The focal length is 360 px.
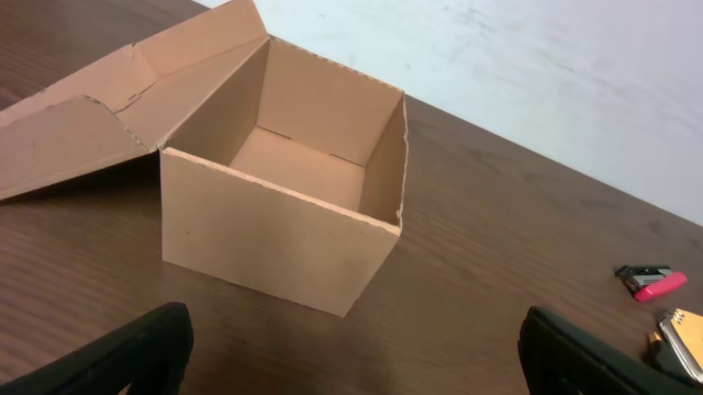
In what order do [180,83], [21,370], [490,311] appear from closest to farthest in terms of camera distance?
[21,370] < [180,83] < [490,311]

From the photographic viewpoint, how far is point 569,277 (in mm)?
401

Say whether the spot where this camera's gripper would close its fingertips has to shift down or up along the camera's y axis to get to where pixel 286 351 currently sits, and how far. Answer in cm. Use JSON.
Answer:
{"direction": "down", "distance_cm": 6.6}

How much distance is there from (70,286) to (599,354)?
0.856ft

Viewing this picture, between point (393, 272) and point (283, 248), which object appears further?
point (393, 272)

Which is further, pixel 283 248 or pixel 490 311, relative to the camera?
pixel 490 311

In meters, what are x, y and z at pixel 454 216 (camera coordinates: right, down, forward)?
(0.113, 0.021, 0.403)

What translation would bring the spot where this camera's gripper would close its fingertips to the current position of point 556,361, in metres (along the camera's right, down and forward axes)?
(0.046, 0.003, -0.017)

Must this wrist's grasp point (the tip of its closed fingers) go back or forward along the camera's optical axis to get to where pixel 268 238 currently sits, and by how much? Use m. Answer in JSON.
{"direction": "forward", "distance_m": 0.119}

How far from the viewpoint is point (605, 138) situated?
1.950 ft

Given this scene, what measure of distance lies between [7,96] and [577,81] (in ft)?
2.261

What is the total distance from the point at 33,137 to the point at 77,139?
33 mm

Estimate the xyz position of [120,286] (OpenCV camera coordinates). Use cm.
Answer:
(-14.7, 5.6, 22.1)

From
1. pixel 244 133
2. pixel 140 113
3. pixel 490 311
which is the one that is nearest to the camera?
pixel 140 113

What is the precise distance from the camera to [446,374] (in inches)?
10.26

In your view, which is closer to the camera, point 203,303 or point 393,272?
point 203,303

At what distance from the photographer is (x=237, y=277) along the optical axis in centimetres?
24.6

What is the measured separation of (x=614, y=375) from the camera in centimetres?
6.2

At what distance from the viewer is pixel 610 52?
0.516 metres

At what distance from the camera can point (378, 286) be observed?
0.295 m

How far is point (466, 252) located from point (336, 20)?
1.316ft

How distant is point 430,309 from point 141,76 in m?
0.341

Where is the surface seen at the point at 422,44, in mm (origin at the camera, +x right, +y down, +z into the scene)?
(105, -238, 548)

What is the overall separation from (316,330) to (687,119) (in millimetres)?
666

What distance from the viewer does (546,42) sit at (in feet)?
1.709

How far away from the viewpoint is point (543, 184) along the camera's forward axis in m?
0.547

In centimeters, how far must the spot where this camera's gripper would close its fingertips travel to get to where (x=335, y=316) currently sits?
17.7
